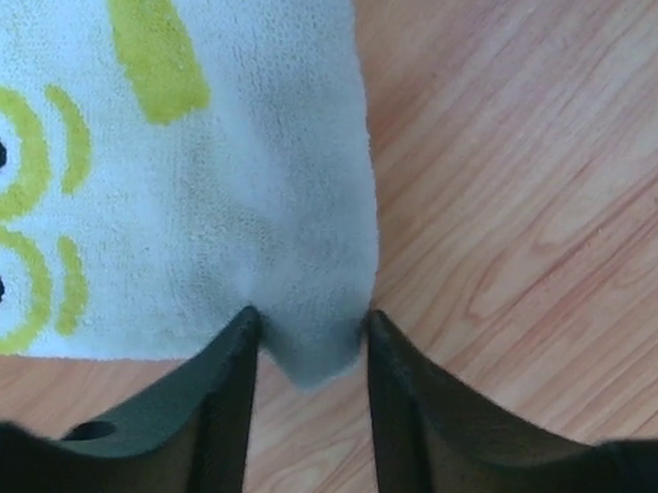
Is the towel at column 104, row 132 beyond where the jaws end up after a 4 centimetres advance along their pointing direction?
No.
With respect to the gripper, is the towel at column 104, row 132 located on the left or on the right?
Left.
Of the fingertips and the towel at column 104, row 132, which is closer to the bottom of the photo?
The fingertips.
